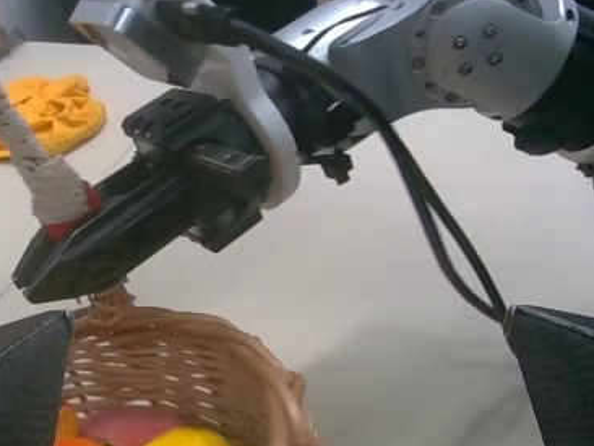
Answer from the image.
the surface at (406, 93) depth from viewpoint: 27.8 cm
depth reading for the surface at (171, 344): 26.7 cm
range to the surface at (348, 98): 24.3 cm
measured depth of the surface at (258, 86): 23.6 cm
